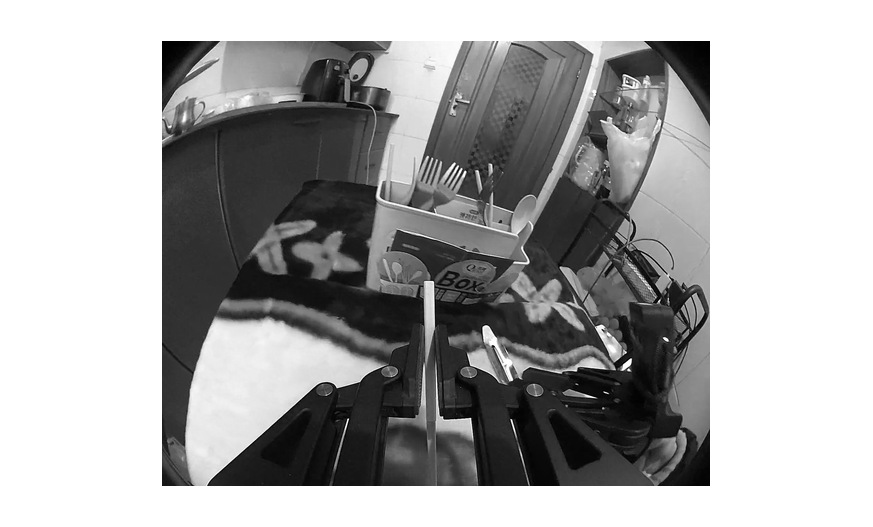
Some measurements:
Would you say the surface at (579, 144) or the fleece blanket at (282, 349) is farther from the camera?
The surface at (579, 144)
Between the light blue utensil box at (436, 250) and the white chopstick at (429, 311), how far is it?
0.077 metres
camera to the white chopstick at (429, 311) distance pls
0.124 metres
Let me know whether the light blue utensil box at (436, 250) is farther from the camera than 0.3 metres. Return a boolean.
False
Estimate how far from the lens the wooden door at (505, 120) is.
1.046 metres
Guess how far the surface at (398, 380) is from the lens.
0.076 metres
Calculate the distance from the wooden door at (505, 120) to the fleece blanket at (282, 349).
1.534 metres
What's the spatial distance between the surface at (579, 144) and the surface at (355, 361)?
1.511 metres
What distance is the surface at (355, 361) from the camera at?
0.170 metres
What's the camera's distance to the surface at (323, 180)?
0.423 metres
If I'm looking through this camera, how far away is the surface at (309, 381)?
0.142 metres
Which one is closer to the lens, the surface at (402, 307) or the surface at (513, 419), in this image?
The surface at (513, 419)
